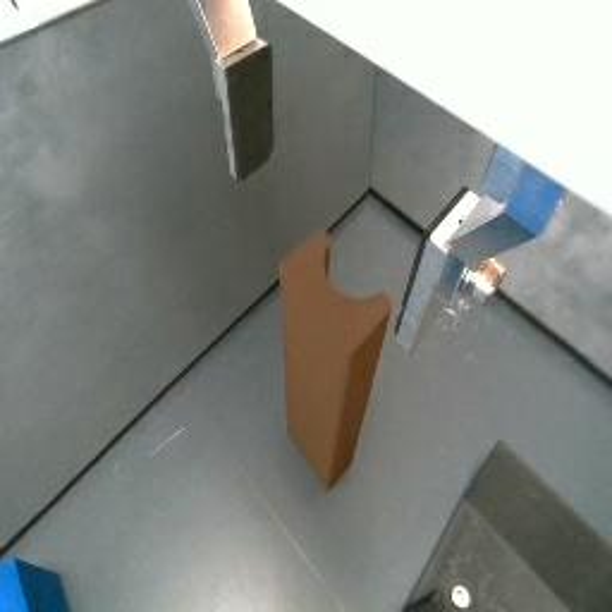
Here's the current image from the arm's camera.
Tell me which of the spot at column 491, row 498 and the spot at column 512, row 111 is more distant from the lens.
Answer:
the spot at column 491, row 498
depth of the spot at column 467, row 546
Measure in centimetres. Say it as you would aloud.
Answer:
twenty-five centimetres
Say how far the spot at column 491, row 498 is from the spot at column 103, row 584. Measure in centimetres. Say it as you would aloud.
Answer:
twenty-seven centimetres
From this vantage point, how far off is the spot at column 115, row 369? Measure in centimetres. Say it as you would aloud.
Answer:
twenty-eight centimetres
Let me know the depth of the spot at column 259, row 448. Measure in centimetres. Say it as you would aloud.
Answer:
twenty-nine centimetres
